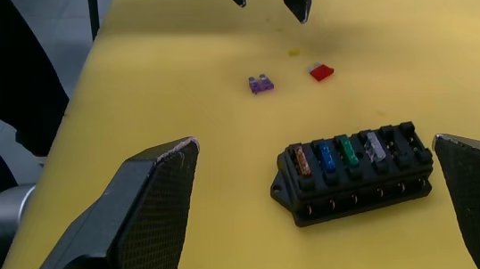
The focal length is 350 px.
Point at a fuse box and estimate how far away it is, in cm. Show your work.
Position in the image: (343, 175)
Edge pixels: (341, 136), (360, 211)
Apparent size = sqrt((360 - 341)**2 + (211 - 136)**2) = 77 px
True size ~ 4.8 cm
Distance = focal length * true size / apparent size = 350 * 4.8 / 77 = 21.8 cm
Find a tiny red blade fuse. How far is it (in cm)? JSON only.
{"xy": [300, 158], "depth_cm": 20.6}
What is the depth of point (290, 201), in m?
0.214
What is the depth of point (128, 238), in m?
0.059
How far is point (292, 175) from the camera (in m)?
0.211
